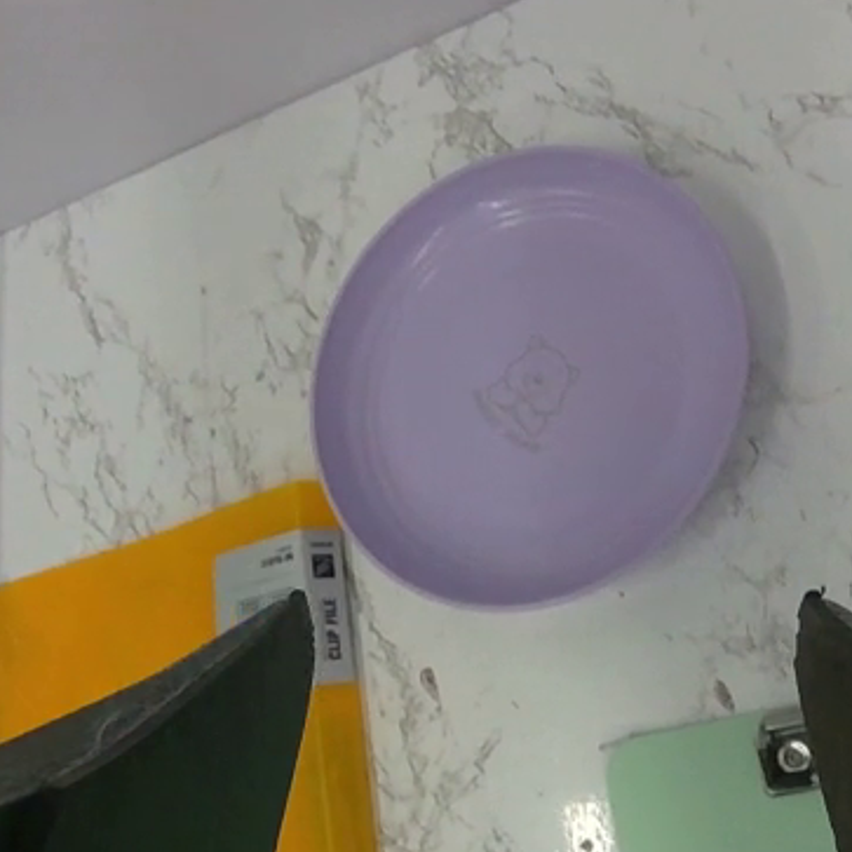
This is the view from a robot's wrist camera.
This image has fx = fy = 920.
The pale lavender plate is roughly 7.7 inches across.
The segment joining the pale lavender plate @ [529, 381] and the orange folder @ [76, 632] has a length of 11.0 inches.
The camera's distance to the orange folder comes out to 18.8 inches.
